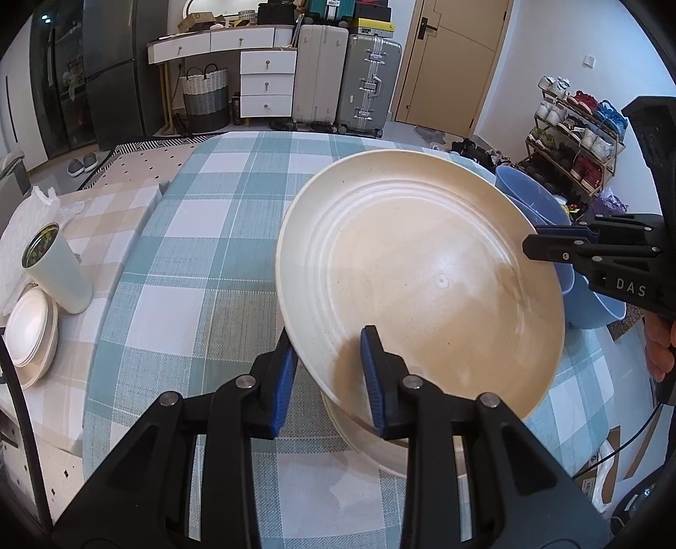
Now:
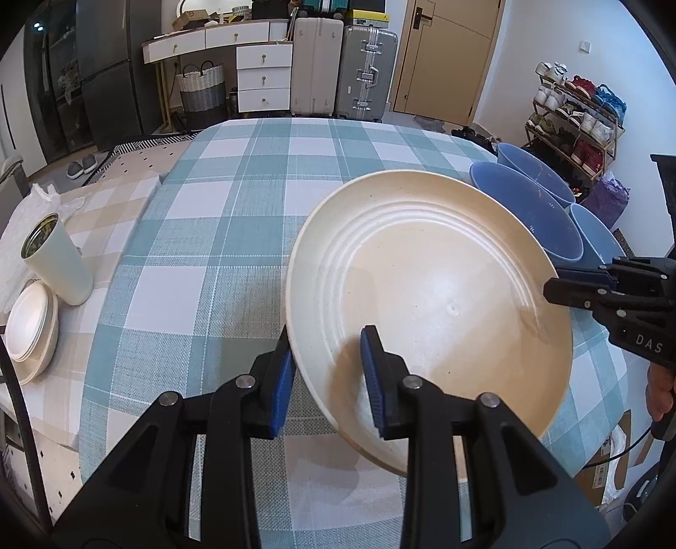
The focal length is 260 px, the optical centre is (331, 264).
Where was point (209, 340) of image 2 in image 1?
[208, 361]
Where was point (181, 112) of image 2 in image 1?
[183, 114]
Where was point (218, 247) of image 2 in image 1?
[216, 269]
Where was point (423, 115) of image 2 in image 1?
[425, 126]
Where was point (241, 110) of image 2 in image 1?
[243, 115]
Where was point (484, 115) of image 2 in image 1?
[485, 128]
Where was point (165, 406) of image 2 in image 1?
on the gripper
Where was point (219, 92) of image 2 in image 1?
[222, 96]
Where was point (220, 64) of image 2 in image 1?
[224, 68]
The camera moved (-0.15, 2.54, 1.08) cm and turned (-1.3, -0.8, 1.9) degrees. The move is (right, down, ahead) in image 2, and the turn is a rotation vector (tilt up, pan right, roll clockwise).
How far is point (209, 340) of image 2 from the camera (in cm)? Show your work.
Same point in image 1: (208, 361)
Lens distortion: too large to triangulate
Estimated depth ~ 22.0 cm
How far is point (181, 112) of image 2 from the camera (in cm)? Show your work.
Same point in image 1: (183, 114)
Lens distortion: too large to triangulate
Estimated depth ~ 187.8 cm
